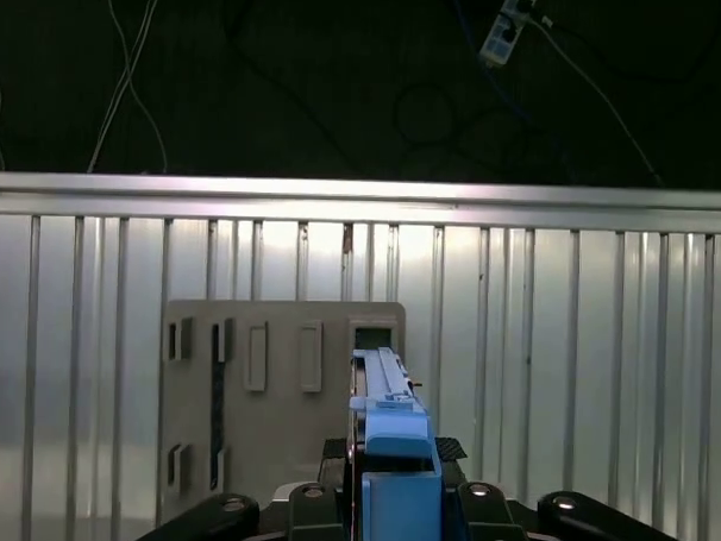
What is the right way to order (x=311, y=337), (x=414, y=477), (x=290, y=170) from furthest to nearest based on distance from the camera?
(x=290, y=170) → (x=311, y=337) → (x=414, y=477)

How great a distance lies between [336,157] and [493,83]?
0.453 metres

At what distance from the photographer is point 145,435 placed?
0.410 m

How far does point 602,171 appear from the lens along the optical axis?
1.234 meters

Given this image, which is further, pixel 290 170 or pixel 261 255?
pixel 290 170

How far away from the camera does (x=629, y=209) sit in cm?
41.2

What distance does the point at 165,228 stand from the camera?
0.418 meters

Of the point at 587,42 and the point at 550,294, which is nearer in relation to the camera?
the point at 550,294

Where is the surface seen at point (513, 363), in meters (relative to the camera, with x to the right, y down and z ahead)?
(0.133, 0.081, 0.410)

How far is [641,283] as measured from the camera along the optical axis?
0.411m

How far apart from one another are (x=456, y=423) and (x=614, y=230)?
0.219 meters

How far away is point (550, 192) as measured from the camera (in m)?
0.412

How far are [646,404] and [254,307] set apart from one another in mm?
351

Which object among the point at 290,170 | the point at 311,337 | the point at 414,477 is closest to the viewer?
the point at 414,477

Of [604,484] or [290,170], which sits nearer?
[604,484]

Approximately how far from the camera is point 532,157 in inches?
48.65

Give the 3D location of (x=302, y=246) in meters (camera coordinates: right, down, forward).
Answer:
(-0.051, -0.021, 0.418)

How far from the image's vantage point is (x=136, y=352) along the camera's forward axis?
41.2cm

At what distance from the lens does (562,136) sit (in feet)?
4.059

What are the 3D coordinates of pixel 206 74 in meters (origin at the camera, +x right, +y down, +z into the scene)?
(-0.406, -0.517, 1.244)

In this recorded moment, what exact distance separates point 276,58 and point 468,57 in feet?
1.643

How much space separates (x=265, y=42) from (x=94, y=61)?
46.3cm

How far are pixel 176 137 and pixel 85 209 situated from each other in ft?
2.984
